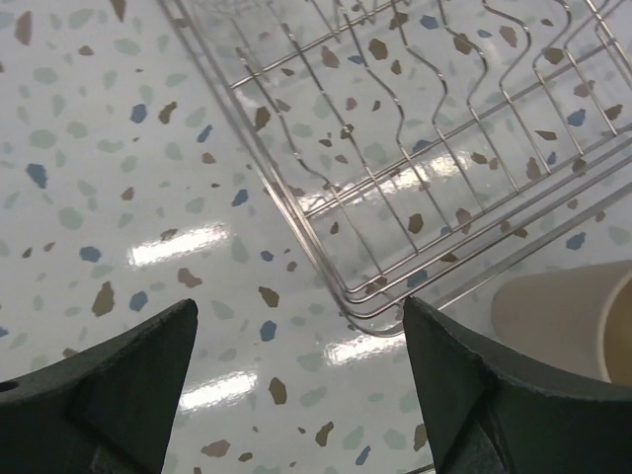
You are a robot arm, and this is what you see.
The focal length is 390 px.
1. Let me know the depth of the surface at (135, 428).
~0.10 m
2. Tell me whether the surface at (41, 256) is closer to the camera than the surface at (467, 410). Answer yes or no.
No
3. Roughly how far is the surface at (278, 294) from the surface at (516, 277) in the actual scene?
~0.19 m
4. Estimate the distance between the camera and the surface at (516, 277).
~0.30 m
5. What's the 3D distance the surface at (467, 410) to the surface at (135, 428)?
~0.08 m
